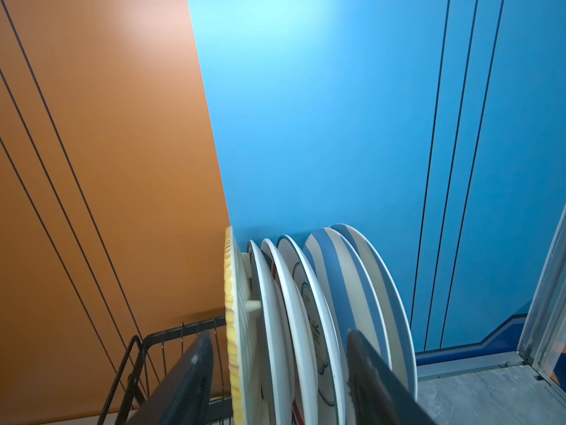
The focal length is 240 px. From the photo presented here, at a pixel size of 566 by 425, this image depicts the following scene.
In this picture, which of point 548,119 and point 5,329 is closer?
point 548,119

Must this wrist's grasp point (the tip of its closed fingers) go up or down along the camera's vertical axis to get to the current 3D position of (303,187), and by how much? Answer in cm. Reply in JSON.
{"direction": "up", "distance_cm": 8.6}

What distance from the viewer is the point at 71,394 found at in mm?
485

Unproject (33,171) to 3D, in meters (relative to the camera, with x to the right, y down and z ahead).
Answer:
(-0.352, -0.053, 0.329)

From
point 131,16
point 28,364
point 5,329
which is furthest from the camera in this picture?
point 28,364

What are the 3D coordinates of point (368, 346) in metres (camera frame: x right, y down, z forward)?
(0.029, 0.043, 0.083)

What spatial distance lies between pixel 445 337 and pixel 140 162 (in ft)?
2.173

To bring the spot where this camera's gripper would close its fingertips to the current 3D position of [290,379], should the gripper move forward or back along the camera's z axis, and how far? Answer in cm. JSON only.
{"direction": "forward", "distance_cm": 7.5}

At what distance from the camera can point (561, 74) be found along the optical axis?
0.342 meters

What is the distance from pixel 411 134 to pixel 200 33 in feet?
1.033

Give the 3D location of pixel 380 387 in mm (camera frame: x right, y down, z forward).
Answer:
(28, 47, 69)

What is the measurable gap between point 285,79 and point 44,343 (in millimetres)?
600

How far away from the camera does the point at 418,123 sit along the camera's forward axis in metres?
0.350

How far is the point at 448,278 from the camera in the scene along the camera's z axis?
1.511ft

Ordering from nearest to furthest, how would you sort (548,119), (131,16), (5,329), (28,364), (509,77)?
(131,16) → (509,77) → (548,119) → (5,329) → (28,364)

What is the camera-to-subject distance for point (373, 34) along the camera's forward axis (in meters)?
0.303

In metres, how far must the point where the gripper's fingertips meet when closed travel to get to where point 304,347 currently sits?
0.089

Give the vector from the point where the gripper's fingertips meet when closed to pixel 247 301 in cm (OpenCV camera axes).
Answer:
(-2.8, 1.7, 9.6)

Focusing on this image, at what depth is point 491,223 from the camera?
1.390 ft

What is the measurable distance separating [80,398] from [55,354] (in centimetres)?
11.8

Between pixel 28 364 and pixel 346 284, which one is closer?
pixel 346 284

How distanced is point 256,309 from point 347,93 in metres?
0.285

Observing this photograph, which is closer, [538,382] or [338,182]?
[338,182]

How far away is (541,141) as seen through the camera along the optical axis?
37.6 cm

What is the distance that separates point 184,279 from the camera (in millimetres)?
412

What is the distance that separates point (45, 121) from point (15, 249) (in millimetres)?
204

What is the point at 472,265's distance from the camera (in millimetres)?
454
